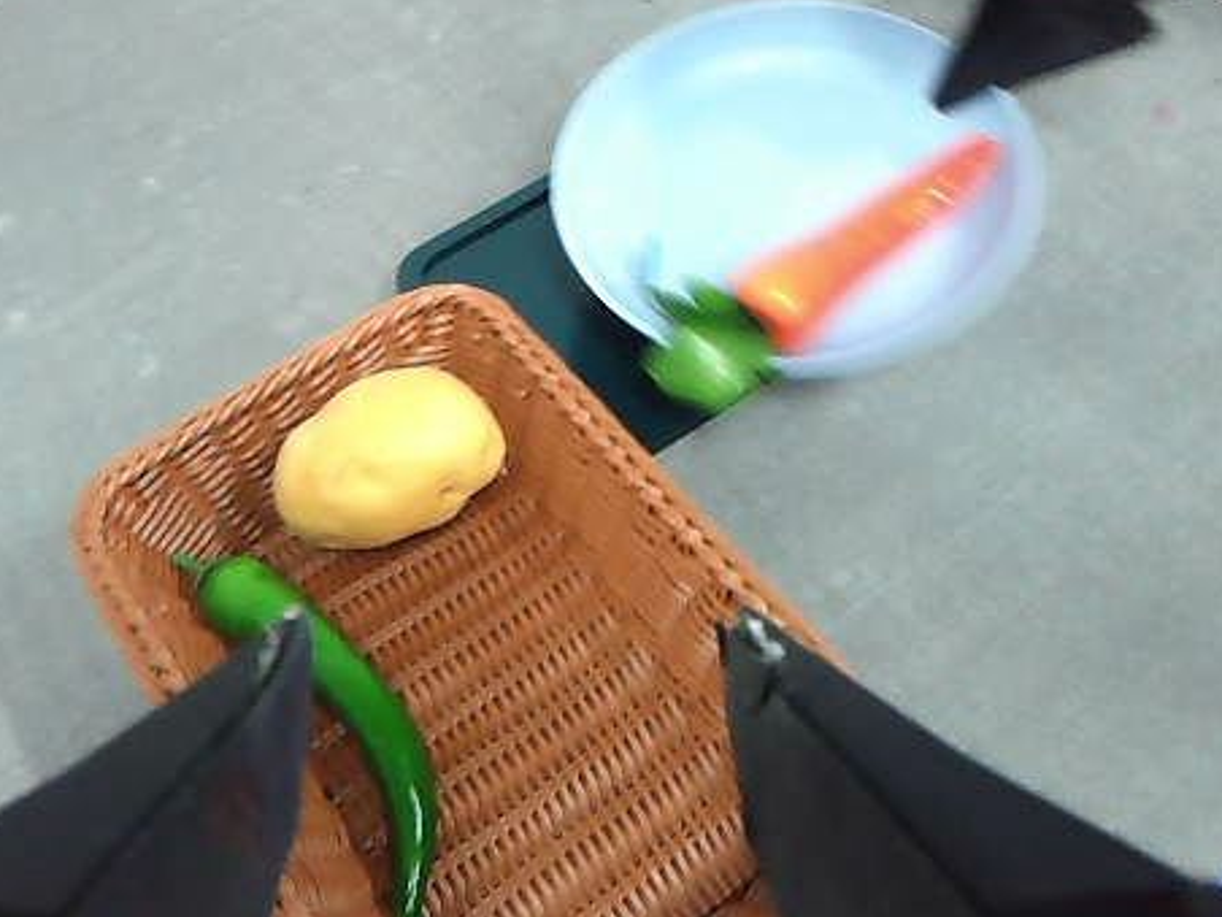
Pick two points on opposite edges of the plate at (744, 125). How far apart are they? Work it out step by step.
True size ~ 23.2 cm
Edge pixels: (565, 119), (1031, 248)
Size in the image = sqrt((1031 - 565)**2 + (248 - 119)**2) = 484 px
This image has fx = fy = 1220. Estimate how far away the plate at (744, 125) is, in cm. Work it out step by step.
Distance = focal length * true size / size in the image = 1220 * 23.2 / 484 = 58.5 cm
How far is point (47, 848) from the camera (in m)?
0.08
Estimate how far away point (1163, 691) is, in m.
0.46
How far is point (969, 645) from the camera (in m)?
0.47
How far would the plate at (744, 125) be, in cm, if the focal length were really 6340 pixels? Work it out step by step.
Distance = focal length * true size / size in the image = 6340 * 23.2 / 484 = 303.9 cm
